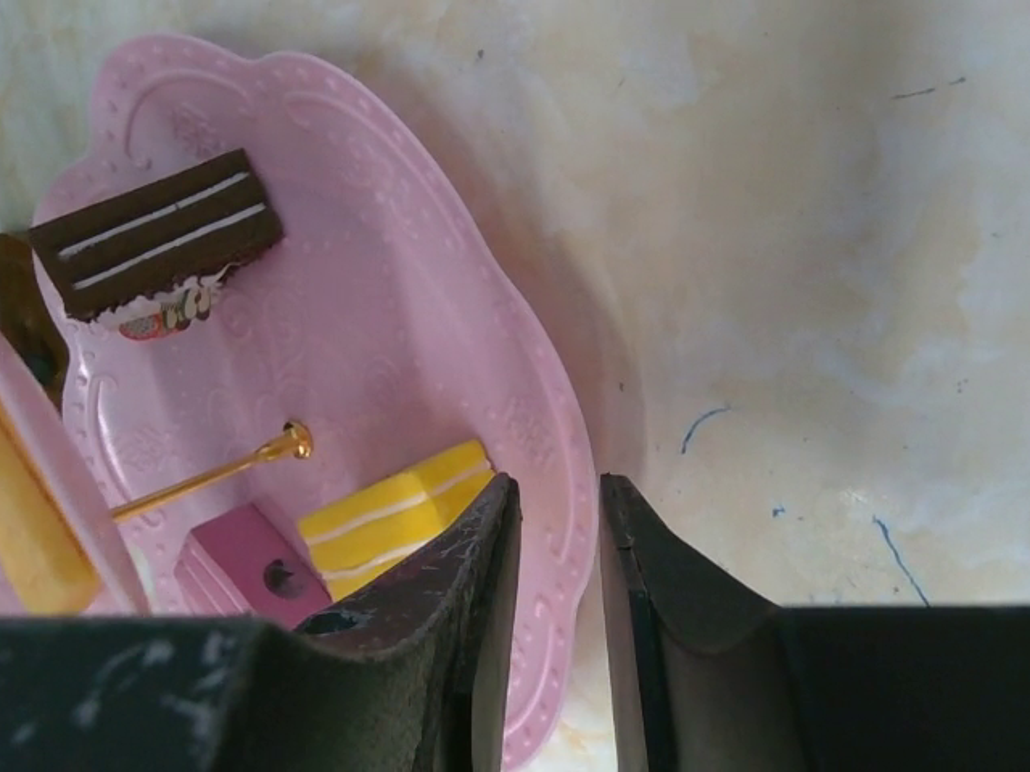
Q: In the picture, if the brown snack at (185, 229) slid a little to the right, would the sideways gap between the brown snack and the yellow cake block at (379, 523) widen?
A: no
Q: If the camera were centred on the yellow cake block at (379, 523) and should pan to centre the brown snack, which pan direction would be an error, left or right?
A: right
Q: If y coordinates were measured upward from the bottom edge of the photo, which of the yellow cake block at (379, 523) or the brown snack would have the smaller y?
A: the yellow cake block
Q: In OpenGL-style texture coordinates with v = 0 at the bottom of the image, which has the smaller v, the yellow cake block at (379, 523) or the brown snack?
A: the yellow cake block
